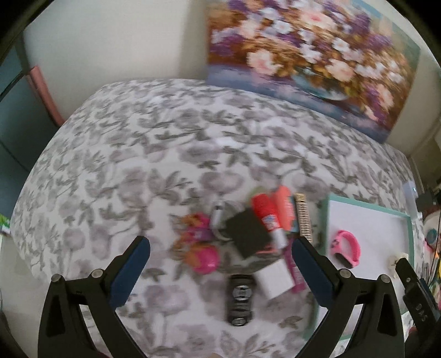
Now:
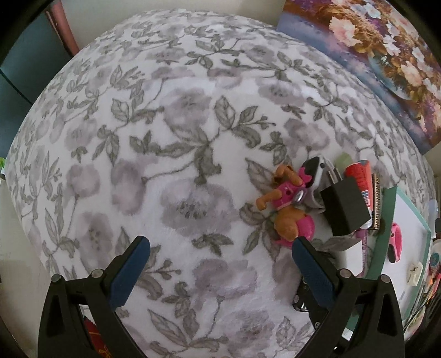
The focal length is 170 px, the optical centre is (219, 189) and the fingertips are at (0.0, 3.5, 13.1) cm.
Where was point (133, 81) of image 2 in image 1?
[98, 164]
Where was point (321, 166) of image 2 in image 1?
[218, 208]
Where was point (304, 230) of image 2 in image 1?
[205, 259]
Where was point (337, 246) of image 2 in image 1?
[259, 268]
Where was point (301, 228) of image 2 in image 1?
[203, 259]
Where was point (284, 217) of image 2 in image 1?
[191, 252]
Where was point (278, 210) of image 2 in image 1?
[190, 247]
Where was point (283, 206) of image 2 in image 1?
[192, 244]
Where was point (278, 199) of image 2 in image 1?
[189, 239]
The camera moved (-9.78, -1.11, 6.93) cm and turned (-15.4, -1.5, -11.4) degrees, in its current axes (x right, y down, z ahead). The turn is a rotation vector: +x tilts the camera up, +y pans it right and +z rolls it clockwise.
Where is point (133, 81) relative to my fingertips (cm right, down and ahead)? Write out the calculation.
Match in image 1: (98, 164)
Lens distortion: too large to triangulate
Depth ≈ 20.0 cm
Right of the camera ≈ -13.4 cm
Down from the camera ≈ -16.9 cm
Offset = (right, down, depth) - fingertips = (-13.4, -16.9, 20.0) - (0.0, 3.5, 13.1) = (-13.4, -20.4, 6.9) cm
Would the fingertips close on that exact spot? no
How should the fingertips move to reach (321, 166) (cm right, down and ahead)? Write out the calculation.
Match in image 1: (218, 208)
Lens distortion: too large to triangulate
Depth ≈ 14.7 cm
Right of the camera ≈ 10.2 cm
Down from the camera ≈ -2.3 cm
Offset = (right, down, depth) - fingertips = (10.2, -2.3, 14.7) - (0.0, 3.5, 13.1) = (10.2, -5.8, 1.6) cm
Would the fingertips close on that exact spot? no
